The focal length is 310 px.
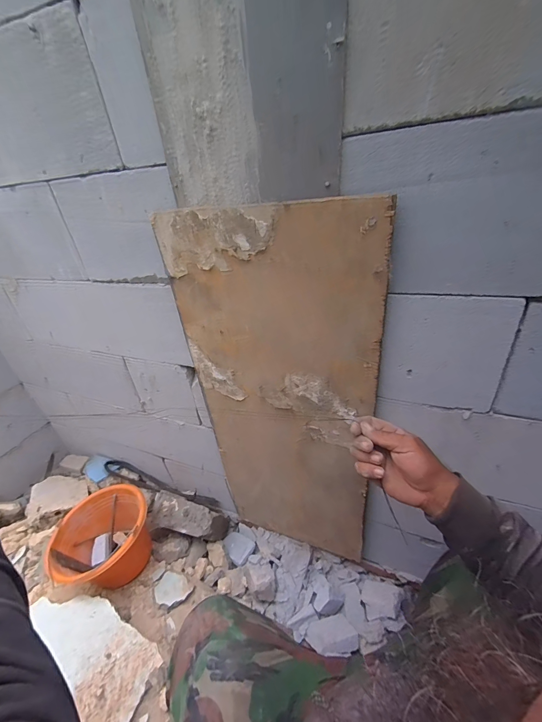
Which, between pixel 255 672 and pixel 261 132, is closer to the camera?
pixel 261 132

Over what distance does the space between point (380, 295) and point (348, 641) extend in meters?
0.83

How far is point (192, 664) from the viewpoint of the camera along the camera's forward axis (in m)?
0.51

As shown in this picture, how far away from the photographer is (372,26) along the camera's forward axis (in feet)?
1.05

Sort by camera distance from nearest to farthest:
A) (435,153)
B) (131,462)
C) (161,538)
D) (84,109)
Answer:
1. (435,153)
2. (84,109)
3. (161,538)
4. (131,462)

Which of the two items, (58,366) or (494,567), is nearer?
(494,567)

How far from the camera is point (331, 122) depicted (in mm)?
373

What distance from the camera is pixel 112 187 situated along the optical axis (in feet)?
1.80

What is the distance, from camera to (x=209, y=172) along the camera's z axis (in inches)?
18.20

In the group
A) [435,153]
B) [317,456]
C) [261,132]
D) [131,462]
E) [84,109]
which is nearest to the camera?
[435,153]

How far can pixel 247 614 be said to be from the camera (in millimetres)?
590

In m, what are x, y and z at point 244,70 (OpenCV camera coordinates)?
(-0.033, -0.356, 0.378)

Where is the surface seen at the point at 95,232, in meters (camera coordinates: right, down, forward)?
(-0.355, -0.259, 0.622)

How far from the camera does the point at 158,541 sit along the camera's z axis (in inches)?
38.12

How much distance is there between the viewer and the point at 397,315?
48.1 centimetres

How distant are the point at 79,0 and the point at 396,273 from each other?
568 mm

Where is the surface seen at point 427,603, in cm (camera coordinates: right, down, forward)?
(28.4, 44.2, 56.0)

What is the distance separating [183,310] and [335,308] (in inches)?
12.21

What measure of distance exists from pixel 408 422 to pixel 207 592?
0.73 metres

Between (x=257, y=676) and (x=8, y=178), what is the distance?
1.02 m

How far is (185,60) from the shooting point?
39.7cm

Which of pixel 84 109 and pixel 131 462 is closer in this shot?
pixel 84 109

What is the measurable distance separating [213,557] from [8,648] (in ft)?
2.53
